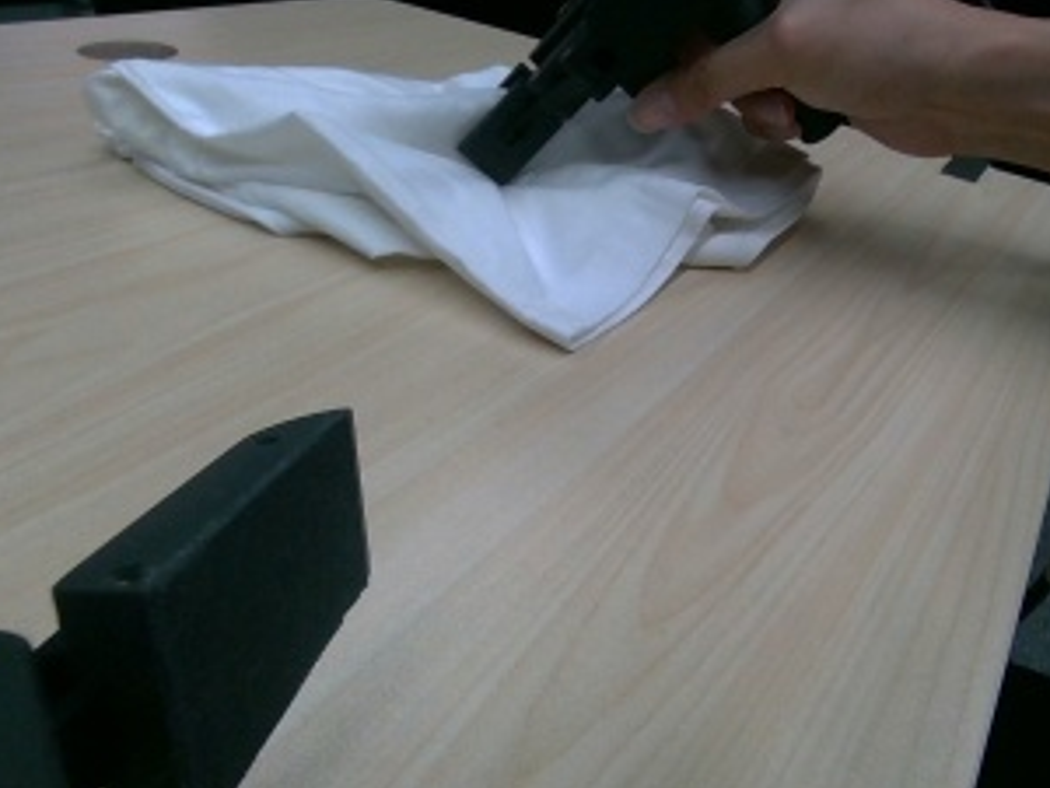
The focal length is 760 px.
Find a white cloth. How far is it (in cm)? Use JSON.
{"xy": [302, 148], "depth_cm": 27.9}
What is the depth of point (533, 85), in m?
0.298
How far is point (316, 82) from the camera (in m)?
0.321
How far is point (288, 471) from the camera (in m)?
0.079
